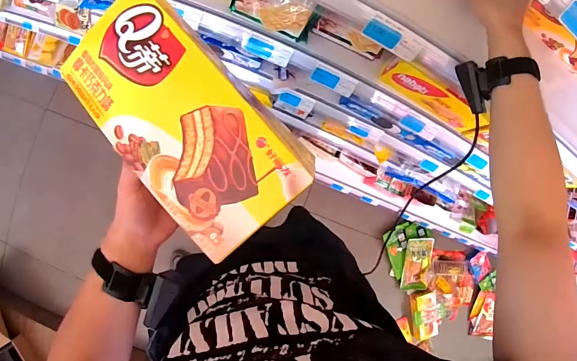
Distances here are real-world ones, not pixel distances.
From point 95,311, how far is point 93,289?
0.025 m

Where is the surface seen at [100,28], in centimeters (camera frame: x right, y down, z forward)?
(-16.3, -13.1, 26.5)

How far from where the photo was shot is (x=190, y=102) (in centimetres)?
26.8

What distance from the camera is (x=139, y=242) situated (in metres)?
0.363

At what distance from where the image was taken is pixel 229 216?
27.9cm

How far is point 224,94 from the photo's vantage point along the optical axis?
0.872 ft

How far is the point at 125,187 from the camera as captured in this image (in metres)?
0.347

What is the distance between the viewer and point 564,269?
272 millimetres

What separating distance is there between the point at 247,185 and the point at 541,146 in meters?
0.316

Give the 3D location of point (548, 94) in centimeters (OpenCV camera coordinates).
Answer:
(44.2, -15.8, 50.4)

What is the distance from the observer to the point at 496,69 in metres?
0.370

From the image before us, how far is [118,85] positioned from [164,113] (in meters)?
0.052

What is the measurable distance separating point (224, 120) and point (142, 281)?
0.213 metres

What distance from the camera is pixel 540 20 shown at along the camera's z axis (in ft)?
1.547

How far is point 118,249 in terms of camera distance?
35.9cm

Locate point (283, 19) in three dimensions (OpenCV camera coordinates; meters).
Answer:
(-0.012, -0.263, 0.560)

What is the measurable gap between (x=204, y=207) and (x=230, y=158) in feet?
0.146
